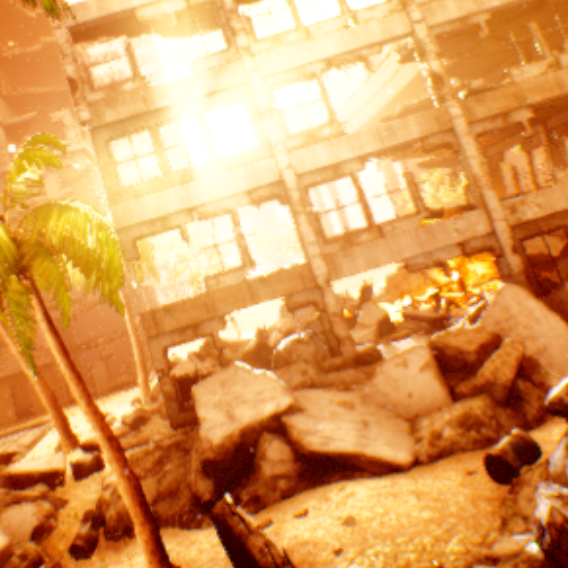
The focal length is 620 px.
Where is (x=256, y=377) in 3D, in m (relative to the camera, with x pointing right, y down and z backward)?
(-0.78, 2.08, -15.94)

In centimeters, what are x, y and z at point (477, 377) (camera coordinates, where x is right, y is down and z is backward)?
(384, 171, -1446)

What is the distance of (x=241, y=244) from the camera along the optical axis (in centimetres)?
1735

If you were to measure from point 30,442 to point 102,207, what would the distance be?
65.8 feet

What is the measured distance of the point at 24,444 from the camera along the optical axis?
26222mm

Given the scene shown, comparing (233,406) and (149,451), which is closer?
(233,406)

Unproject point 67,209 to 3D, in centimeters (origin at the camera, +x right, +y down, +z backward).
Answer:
(-404, -139, -1112)

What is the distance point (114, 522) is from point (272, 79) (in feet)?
39.3

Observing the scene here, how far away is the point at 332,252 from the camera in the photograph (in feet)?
57.9

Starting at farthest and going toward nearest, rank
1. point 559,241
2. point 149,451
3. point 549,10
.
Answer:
1. point 559,241
2. point 549,10
3. point 149,451

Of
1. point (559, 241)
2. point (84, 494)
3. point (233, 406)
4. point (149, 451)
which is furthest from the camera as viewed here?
point (559, 241)

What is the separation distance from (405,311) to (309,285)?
5.87 m

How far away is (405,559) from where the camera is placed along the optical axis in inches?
401

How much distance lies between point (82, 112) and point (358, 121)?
56.8m

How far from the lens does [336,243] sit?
695 inches

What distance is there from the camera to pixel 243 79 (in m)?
17.2

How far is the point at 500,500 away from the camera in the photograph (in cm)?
1118

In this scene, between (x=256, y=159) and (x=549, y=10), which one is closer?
(x=256, y=159)

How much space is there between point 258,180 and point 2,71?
35242 millimetres

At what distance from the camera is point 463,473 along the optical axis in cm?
1246

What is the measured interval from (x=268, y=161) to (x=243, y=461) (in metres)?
7.71

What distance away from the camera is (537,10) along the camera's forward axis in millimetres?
20052

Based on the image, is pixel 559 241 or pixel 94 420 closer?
pixel 94 420
